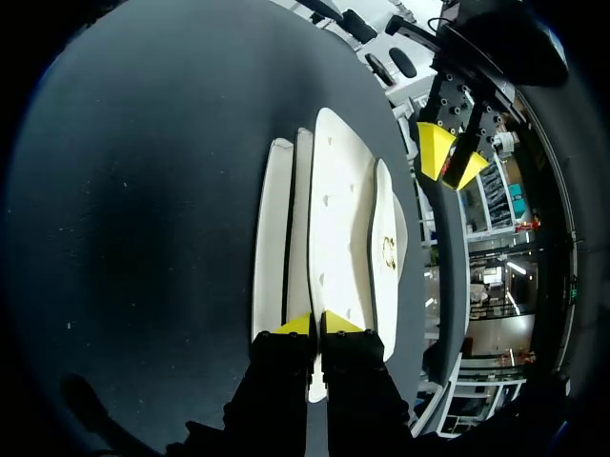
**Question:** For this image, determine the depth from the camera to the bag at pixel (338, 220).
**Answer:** 126 millimetres.

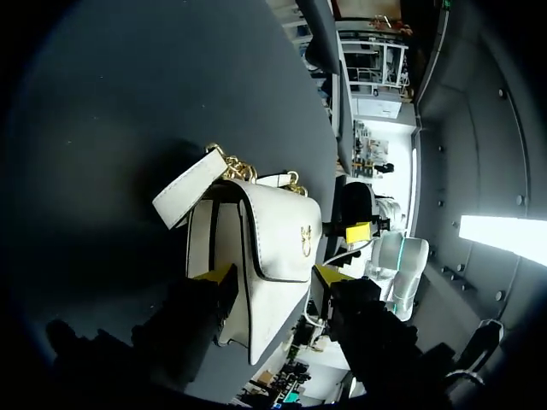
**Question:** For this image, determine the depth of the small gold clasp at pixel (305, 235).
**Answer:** 187 millimetres.

